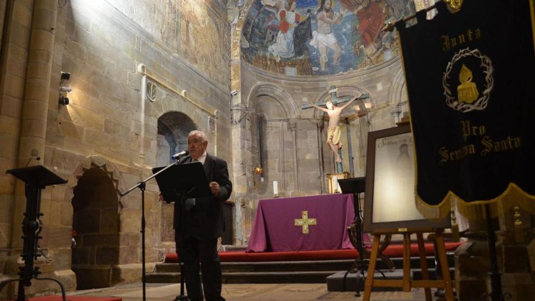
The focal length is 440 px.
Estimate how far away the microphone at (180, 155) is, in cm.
383.4
